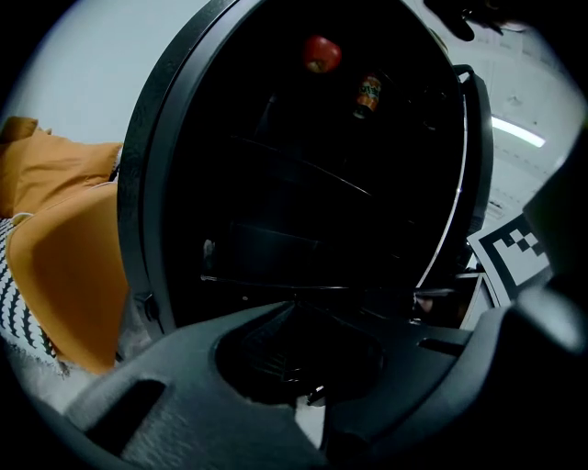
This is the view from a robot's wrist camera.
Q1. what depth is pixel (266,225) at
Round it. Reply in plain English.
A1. Pixel (266,225) appears at a camera distance of 0.38 meters.

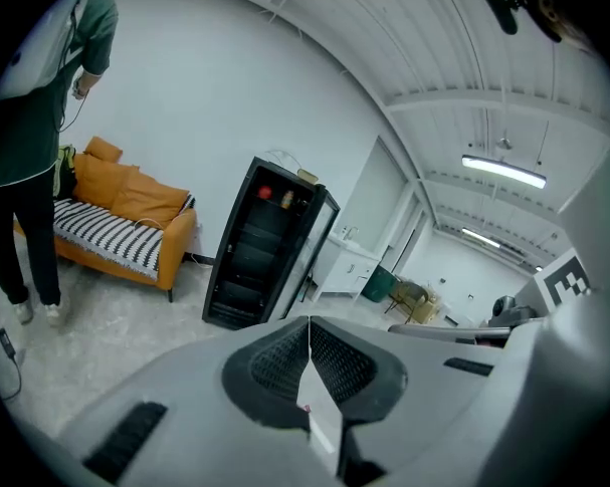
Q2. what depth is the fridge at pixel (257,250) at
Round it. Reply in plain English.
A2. The fridge at pixel (257,250) appears at a camera distance of 1.06 meters.

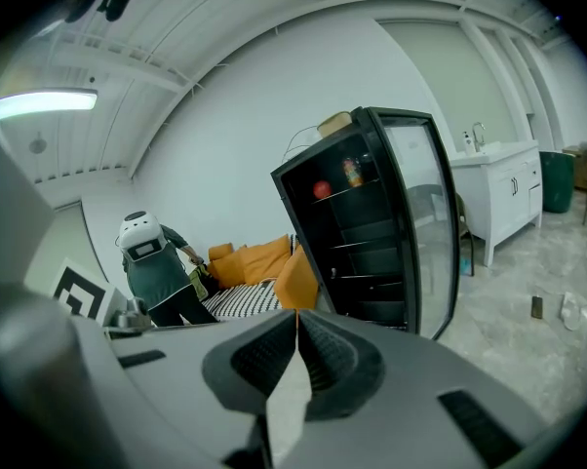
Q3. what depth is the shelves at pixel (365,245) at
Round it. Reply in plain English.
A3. The shelves at pixel (365,245) appears at a camera distance of 0.72 meters.

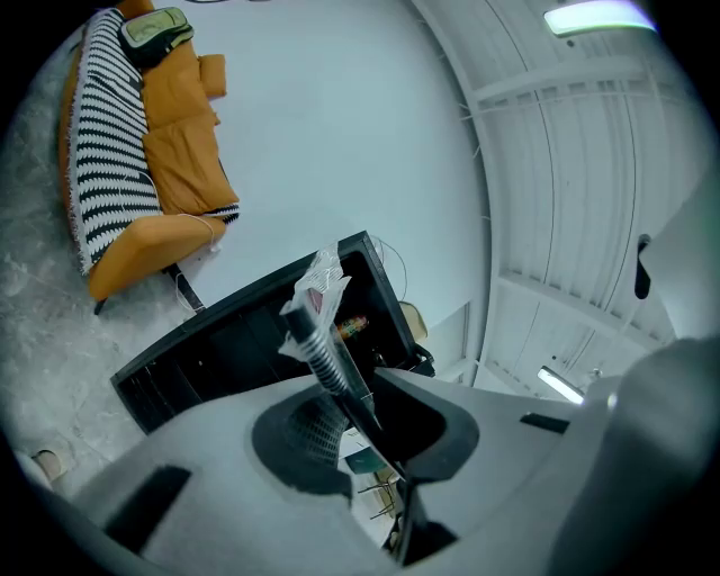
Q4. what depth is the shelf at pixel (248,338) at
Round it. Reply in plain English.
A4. The shelf at pixel (248,338) appears at a camera distance of 0.57 meters.

